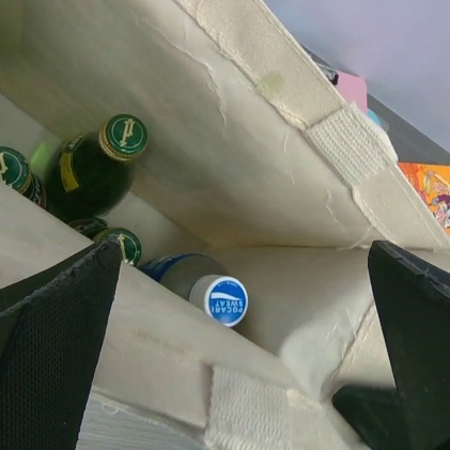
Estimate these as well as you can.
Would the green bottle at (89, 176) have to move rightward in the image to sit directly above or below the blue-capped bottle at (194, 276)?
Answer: yes
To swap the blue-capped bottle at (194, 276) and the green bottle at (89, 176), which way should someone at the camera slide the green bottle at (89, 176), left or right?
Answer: right
